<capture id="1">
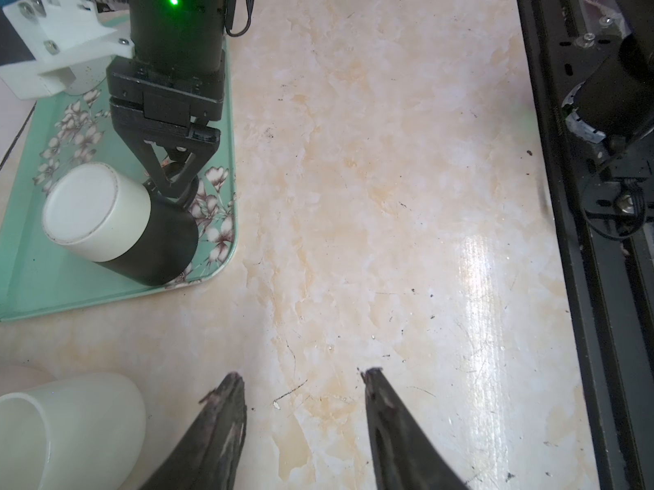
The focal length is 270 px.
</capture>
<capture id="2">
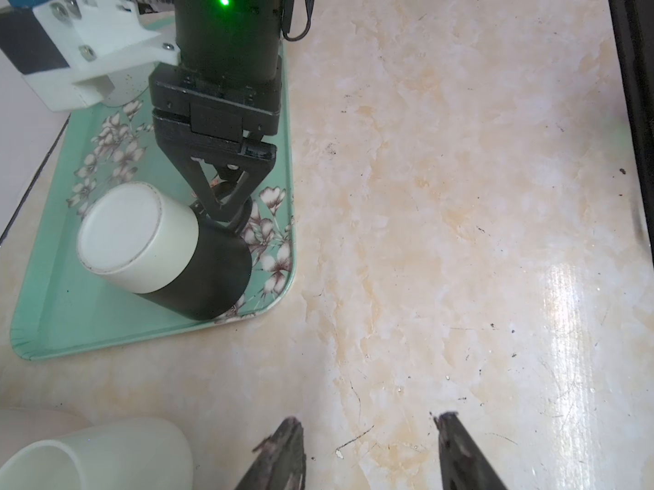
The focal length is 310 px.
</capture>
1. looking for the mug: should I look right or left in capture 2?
left
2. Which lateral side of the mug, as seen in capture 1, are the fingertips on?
right
